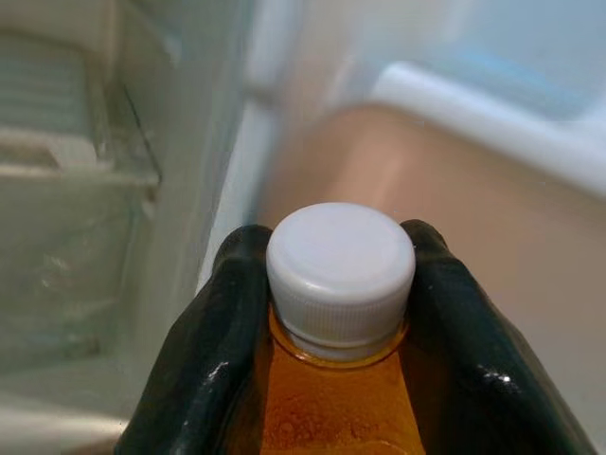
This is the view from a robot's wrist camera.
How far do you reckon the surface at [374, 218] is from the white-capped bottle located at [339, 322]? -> 24 mm.
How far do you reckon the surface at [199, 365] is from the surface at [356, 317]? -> 27 mm.
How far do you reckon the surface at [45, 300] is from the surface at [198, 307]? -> 346 mm.
